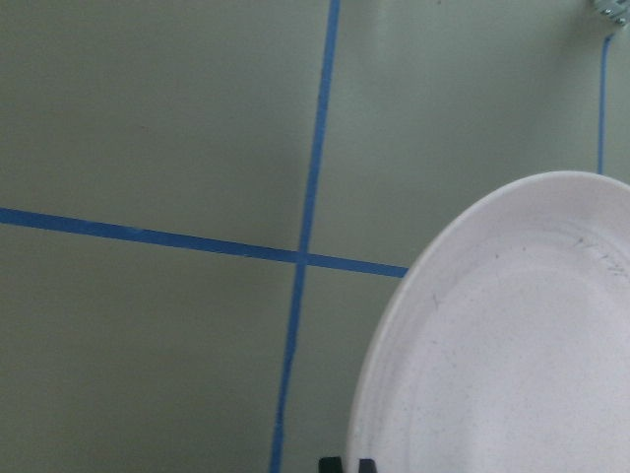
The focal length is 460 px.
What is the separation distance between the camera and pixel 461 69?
0.483 meters

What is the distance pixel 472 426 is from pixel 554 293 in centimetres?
7.4

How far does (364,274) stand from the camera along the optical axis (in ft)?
1.367

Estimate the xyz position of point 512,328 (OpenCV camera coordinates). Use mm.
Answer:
(89, 40, 206)

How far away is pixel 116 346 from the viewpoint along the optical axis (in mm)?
323

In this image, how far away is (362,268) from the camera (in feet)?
1.365

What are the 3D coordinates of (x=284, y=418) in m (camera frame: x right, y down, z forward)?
(-0.025, 0.147, 0.376)

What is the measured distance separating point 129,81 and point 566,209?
0.994 ft

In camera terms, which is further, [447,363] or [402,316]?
[447,363]

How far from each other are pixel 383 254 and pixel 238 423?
0.192 metres

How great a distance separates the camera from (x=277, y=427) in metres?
0.372

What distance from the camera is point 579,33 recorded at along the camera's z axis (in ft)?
1.879

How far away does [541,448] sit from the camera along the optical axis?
202mm

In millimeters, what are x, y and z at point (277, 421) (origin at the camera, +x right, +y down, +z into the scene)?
(-31, 148, 372)

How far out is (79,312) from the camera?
12.37 inches

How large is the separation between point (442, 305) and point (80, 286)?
0.249 m

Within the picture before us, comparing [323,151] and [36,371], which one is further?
[323,151]

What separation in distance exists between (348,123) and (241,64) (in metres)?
0.107

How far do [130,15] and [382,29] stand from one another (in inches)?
9.01

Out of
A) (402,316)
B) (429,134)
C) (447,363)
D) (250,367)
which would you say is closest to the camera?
(402,316)

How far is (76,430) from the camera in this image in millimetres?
308

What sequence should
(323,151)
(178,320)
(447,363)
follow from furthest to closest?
(323,151) → (178,320) → (447,363)
